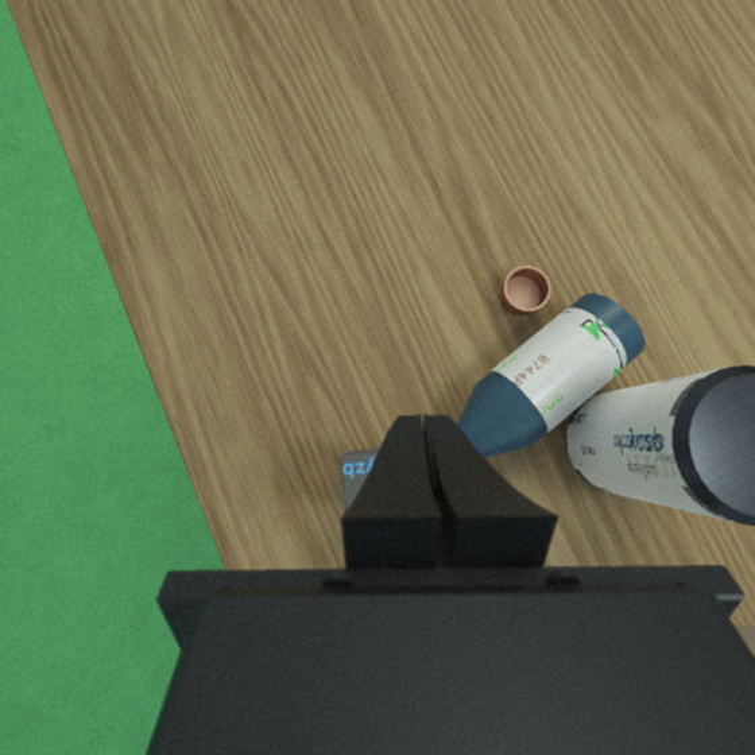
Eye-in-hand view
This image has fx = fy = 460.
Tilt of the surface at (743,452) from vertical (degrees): 90
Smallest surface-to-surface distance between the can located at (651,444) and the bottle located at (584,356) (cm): 0.5
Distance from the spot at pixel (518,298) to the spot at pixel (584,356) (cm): 7.0
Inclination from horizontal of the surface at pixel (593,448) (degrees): 90
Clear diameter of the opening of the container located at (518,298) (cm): 2.8
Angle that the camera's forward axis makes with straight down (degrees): 8
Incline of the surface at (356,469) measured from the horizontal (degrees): 0
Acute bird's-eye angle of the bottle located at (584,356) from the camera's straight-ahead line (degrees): 56
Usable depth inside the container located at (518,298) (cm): 1.4
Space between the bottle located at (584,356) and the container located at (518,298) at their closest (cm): 1.1
